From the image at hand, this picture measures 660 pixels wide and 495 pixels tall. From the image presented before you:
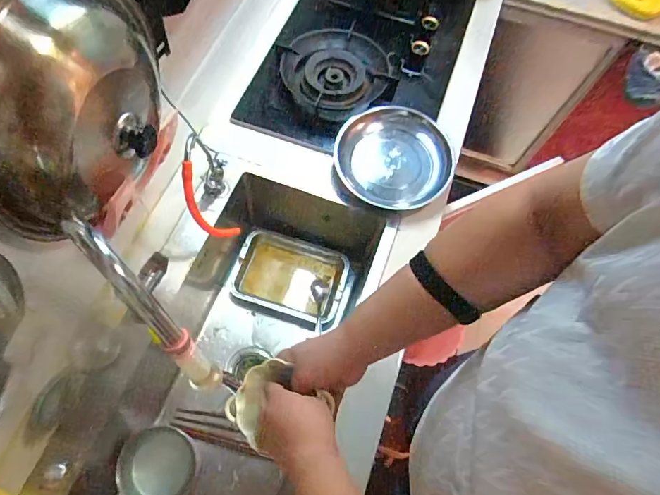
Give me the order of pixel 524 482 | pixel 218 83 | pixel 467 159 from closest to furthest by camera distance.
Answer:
1. pixel 524 482
2. pixel 218 83
3. pixel 467 159

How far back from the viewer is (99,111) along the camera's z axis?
563mm

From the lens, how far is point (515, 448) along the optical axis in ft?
1.00

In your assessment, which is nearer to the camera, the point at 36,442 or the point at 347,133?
the point at 36,442

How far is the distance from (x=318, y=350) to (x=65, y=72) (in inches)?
18.07

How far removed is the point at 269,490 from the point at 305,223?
567mm

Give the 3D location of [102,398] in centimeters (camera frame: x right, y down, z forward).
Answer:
(-41.0, 27.1, 70.2)

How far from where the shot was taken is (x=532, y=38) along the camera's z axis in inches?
54.89

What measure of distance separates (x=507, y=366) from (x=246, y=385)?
0.34 metres

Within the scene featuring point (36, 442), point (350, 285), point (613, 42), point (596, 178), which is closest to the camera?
point (596, 178)

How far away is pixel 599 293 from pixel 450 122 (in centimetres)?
140.2

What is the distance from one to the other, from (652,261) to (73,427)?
2.634 feet

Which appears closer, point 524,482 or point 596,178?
point 524,482

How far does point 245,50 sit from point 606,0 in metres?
1.10

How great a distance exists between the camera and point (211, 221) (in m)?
0.87

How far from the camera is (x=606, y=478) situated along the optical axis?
23.6 cm

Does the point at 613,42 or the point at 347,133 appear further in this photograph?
the point at 613,42

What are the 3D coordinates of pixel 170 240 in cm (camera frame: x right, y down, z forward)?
(-32.8, -1.2, 82.9)

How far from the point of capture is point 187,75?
61.40 inches

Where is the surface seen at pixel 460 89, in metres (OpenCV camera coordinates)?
(0.429, -0.525, 1.509)

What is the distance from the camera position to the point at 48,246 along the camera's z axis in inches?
20.54

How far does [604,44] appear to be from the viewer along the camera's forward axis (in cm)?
138.4

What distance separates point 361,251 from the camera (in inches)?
38.98
